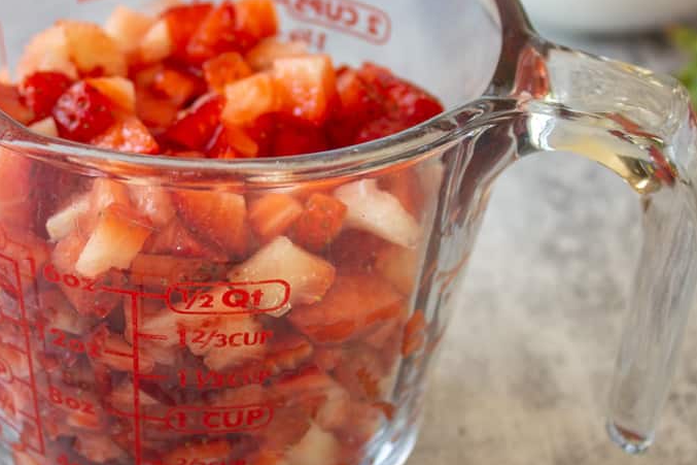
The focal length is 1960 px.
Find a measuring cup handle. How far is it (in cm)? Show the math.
Pixel: (663, 184)
Endpoints: (600, 58), (652, 439)
Span in the image = √((652 − 600)² + (439 − 58)²) = 385 px
Physical span ≈ 7.1 cm
Distance = focal length × physical span / span in the image = 1960 × 7.1 / 385 = 36.1 cm
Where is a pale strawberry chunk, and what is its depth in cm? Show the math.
Pixel: (288, 270)
Endpoints: (237, 266), (332, 279)
Span in the image = √((332 − 237)² + (279 − 266)²) = 96 px
Physical span ≈ 1.7 cm
Distance = focal length × physical span / span in the image = 1960 × 1.7 / 96 = 34.7 cm
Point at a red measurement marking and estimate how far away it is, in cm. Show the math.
Pixel: (227, 297)
Endpoints: (165, 298), (287, 295)
Span in the image = √((287 − 165)² + (298 − 295)²) = 122 px
Physical span ≈ 2.2 cm
Distance = focal length × physical span / span in the image = 1960 × 2.2 / 122 = 35.3 cm
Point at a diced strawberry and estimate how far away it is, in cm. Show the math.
Pixel: (348, 308)
Endpoints: (294, 327), (396, 292)
Span in the image = √((396 − 294)² + (327 − 292)²) = 108 px
Physical span ≈ 2.0 cm
Distance = focal length × physical span / span in the image = 1960 × 2.0 / 108 = 36.3 cm
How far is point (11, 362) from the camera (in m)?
0.375
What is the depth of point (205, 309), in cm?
35.0
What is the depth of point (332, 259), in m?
0.353
